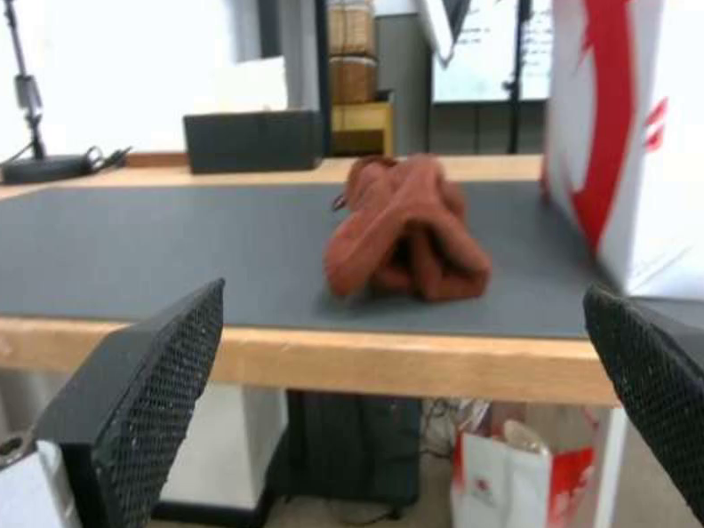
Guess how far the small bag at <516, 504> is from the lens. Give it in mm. approximately 874 mm
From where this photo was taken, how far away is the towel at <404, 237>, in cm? approximately 26.3 cm
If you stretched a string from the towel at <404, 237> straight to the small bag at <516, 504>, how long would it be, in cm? approximately 78.5 cm
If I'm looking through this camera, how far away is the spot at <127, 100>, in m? approximately 1.009 m
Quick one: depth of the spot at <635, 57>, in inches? approximately 9.6 in
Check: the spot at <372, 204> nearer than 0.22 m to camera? nope
